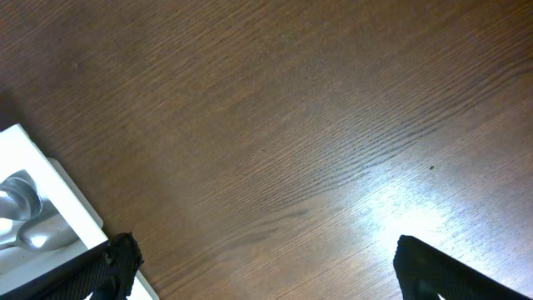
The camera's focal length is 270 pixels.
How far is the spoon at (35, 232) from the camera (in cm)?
24.6
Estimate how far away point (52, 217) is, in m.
0.249
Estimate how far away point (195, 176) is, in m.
0.267
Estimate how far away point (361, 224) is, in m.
0.290
